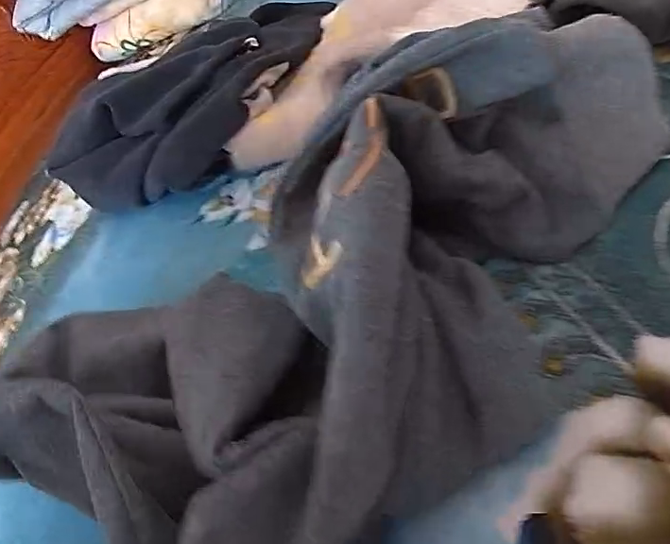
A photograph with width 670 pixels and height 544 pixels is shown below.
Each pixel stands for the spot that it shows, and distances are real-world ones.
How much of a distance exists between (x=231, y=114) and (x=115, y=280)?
0.201 meters

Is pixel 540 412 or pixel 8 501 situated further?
pixel 8 501

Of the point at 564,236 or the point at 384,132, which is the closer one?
the point at 384,132

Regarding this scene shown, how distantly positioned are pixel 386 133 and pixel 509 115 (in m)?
0.069

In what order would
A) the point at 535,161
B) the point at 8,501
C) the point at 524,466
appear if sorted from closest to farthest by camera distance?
the point at 524,466
the point at 535,161
the point at 8,501

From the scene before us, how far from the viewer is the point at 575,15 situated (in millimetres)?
318

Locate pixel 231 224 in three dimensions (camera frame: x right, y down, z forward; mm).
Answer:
(-87, -42, 486)

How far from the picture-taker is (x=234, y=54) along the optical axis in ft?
1.750

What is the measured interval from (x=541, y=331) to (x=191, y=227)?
364 mm

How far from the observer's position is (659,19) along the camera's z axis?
1.008 ft

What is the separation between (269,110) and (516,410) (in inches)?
13.96

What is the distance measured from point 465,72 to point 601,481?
0.594 ft

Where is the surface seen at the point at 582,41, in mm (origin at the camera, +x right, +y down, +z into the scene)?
(114, -119, 253)

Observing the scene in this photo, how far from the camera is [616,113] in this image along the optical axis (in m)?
0.259

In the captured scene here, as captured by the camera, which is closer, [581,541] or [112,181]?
[581,541]

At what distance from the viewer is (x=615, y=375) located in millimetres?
216

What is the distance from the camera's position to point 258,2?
925 millimetres

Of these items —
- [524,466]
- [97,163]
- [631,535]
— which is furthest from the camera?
[97,163]

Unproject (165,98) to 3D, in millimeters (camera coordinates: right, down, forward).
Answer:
(-163, -166, 518)

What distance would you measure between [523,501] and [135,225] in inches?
20.32

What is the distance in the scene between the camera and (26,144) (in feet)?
3.623

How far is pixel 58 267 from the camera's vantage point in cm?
69.9

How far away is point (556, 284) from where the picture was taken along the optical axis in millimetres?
263
